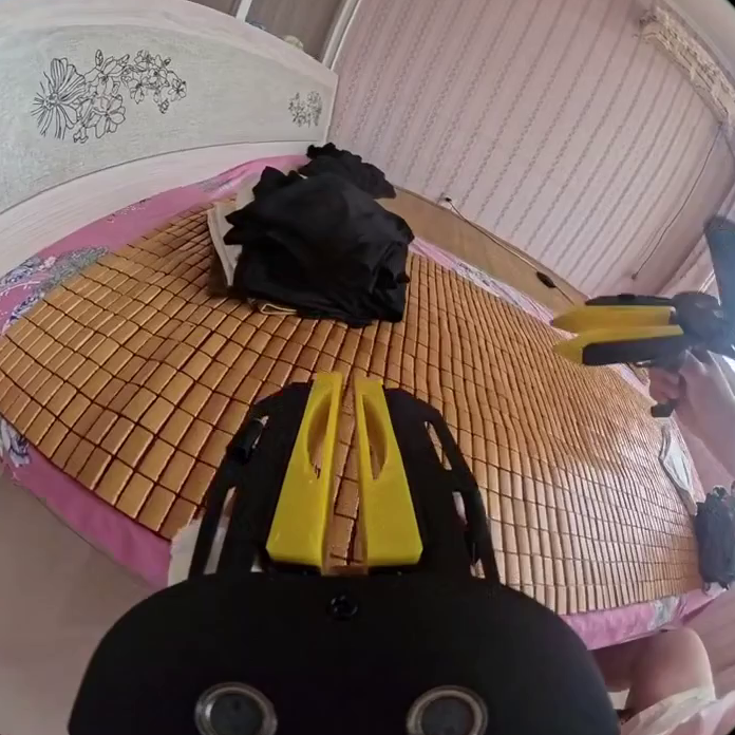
The distance from the camera to pixel (583, 457) is 20.2 inches.
In camera coordinates, pixel (441, 277) has a depth of 32.3 inches.
In camera coordinates, pixel (397, 170) has a depth of 65.8 inches.
The camera is separated from pixel (431, 515) by 2.7 inches.
Pixel (475, 314) has a depth from the camera of 29.3 inches.
The estimated depth of pixel (209, 290) from the camera is 16.6 inches.
The distance between the lens and pixel (427, 607) is 1.8 inches.
The Euclidean distance from pixel (397, 170) to pixel (583, 457) measures 73.9 inches.
